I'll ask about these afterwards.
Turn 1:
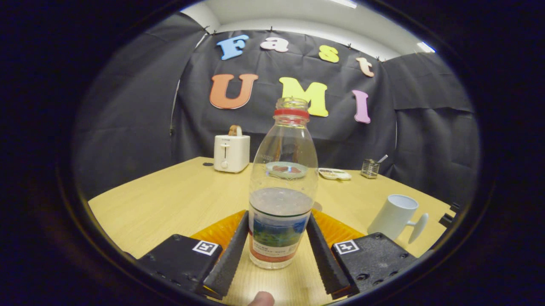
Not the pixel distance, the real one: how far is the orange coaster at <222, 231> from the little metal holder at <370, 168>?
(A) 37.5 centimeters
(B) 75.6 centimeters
B

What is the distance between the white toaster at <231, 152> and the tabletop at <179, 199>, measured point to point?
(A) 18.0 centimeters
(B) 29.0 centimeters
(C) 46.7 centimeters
B

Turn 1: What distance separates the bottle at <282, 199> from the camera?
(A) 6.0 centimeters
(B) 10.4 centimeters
B

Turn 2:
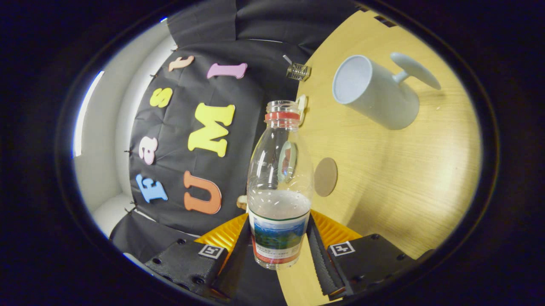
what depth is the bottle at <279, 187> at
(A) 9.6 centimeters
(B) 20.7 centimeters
A

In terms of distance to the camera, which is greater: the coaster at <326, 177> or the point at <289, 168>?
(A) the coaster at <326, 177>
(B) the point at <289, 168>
A

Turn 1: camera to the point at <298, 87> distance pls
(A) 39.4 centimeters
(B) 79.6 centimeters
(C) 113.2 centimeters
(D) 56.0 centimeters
B

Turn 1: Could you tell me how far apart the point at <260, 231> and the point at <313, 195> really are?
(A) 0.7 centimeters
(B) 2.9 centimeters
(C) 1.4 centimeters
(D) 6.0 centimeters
D

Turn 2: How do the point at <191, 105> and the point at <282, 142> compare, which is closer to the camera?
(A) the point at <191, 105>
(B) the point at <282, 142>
B

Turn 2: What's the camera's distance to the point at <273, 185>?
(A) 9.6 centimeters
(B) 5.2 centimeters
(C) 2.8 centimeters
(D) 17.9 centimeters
A

